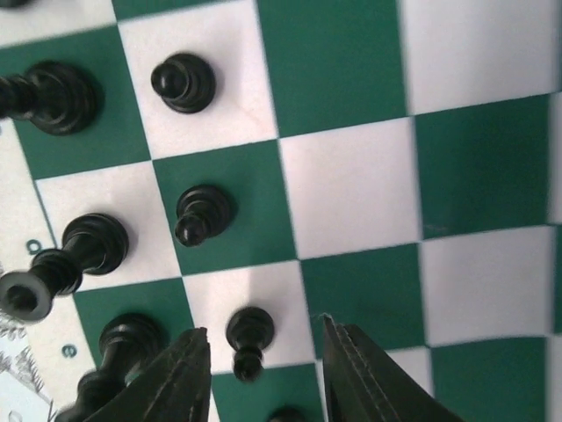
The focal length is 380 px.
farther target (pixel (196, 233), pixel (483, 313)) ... Pixel (483, 313)
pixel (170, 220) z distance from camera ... 113 millimeters
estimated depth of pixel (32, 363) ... 128 millimeters
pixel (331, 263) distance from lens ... 117 millimeters
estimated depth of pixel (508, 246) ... 115 millimeters
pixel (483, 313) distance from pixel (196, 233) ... 94 millimeters
